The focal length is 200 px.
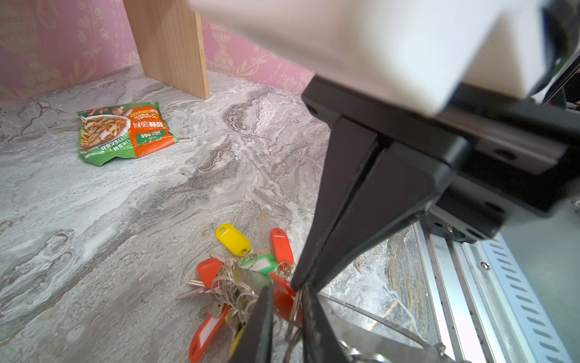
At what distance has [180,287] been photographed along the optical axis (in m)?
0.197

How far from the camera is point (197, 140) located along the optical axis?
14.26 inches

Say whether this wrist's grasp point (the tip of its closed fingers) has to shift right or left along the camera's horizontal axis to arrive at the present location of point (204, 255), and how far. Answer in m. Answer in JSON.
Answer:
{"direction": "left", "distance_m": 0.090}

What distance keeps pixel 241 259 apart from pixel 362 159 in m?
0.187

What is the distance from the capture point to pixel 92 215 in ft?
0.776

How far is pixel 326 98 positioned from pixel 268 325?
8.9 cm

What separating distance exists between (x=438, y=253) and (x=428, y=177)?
26.7cm

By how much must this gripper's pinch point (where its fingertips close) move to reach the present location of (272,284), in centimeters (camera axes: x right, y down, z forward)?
(-0.7, 0.6, 2.1)

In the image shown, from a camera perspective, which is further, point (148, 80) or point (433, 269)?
point (148, 80)

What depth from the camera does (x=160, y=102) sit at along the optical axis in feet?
1.432

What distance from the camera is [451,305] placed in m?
0.223

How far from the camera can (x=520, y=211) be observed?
73 mm

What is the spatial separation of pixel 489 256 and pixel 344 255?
12.42 inches

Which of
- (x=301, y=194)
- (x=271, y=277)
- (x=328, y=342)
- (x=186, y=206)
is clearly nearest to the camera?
(x=328, y=342)

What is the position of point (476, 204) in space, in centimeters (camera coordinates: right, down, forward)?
(8.5, 1.1, 9.1)

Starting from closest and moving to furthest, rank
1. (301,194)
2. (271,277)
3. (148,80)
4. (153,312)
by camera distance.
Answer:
(271,277), (153,312), (301,194), (148,80)

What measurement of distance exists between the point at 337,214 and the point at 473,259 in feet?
0.971

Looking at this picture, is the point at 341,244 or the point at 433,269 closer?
the point at 341,244

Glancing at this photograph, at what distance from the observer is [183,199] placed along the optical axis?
26.9cm

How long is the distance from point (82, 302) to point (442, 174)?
0.908 feet

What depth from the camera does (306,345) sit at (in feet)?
0.228

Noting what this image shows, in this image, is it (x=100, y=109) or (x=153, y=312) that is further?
(x=100, y=109)

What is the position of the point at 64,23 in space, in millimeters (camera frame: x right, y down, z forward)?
(-469, -303, 426)

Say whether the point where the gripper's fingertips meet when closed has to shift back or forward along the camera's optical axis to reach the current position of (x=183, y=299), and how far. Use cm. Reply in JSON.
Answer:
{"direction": "forward", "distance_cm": 9.7}

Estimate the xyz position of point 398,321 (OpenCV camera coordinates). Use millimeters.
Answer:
(111, 134, 204)

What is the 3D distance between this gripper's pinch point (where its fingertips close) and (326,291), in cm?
14.0

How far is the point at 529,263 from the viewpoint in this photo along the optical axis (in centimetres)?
27.3
